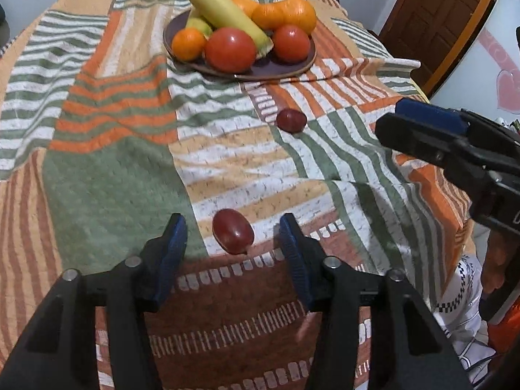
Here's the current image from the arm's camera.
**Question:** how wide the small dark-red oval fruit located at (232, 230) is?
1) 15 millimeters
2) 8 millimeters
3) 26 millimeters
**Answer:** 3

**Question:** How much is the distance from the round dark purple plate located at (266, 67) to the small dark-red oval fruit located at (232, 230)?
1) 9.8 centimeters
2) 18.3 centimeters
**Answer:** 2

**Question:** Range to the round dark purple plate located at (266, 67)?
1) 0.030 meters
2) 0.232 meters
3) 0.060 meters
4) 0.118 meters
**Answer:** 2

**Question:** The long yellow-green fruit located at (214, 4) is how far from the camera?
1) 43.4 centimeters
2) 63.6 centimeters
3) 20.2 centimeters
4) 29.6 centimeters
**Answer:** 3

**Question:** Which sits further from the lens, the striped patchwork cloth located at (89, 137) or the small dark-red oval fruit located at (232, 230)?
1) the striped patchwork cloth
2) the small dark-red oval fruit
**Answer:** 1

